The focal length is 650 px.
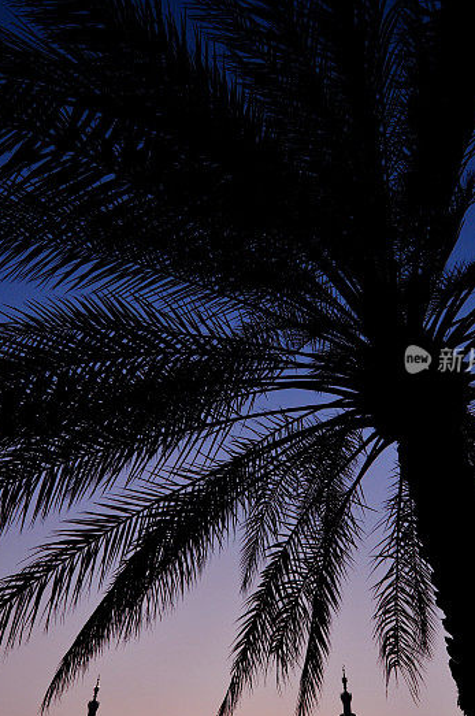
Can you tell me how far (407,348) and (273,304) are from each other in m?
1.07

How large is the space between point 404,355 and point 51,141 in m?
2.72

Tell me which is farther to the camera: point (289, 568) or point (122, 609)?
point (289, 568)

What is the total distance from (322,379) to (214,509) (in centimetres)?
141

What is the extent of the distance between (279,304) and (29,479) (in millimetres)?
2219

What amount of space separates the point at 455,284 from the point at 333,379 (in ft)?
3.95

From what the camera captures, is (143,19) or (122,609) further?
(122,609)

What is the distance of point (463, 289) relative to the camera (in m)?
5.11

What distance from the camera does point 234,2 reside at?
446 centimetres

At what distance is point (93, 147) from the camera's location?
378cm

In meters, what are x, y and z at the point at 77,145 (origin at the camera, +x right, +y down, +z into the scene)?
(-0.91, -1.21, 3.75)

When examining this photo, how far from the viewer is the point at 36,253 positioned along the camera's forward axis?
431 centimetres

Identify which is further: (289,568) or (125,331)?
(289,568)

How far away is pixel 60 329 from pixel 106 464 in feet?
3.39

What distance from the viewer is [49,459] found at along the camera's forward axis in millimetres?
4559

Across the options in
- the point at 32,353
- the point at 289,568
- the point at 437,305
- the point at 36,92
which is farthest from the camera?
the point at 289,568

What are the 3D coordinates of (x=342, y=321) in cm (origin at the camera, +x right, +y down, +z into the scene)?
(84, -29, 518)

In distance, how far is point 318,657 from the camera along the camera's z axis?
25.7 feet

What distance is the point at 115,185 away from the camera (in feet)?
13.0

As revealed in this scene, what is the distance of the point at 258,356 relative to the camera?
4.94 meters

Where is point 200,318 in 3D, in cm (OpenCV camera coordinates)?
(-27, -29, 474)

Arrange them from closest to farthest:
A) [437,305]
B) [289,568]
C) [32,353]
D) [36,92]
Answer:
[36,92]
[32,353]
[437,305]
[289,568]

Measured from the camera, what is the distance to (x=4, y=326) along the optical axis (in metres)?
4.49
